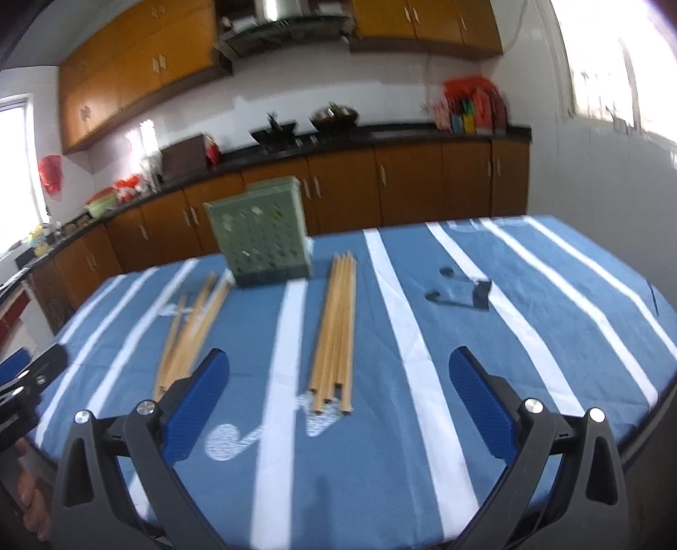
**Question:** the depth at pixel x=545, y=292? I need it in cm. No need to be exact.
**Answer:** Roughly 29 cm.

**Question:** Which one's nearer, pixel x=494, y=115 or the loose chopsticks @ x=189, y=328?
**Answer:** The loose chopsticks @ x=189, y=328 is closest.

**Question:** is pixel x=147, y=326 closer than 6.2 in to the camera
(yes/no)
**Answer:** no

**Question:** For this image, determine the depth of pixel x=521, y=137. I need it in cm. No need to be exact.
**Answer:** Estimated at 132 cm.

